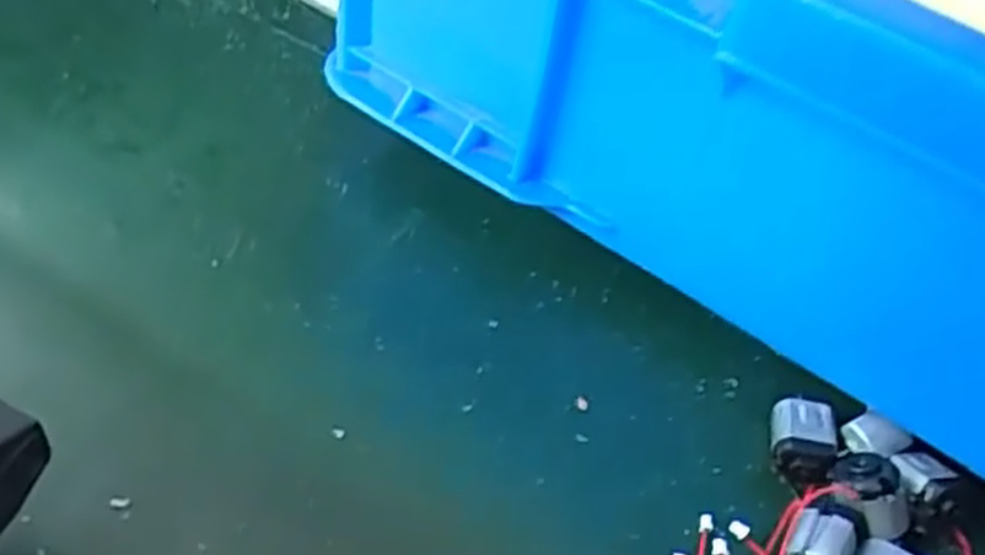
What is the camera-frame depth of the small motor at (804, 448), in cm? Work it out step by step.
Opposite edges: (801, 397), (801, 489)
Actual size across the line of sight ~ 2.9 cm
Size in pixels = 489 - 397 = 92 px
Focal length ~ 980 px
Depth = focal length * actual size / size in pixels = 980 * 2.9 / 92 = 30.9 cm
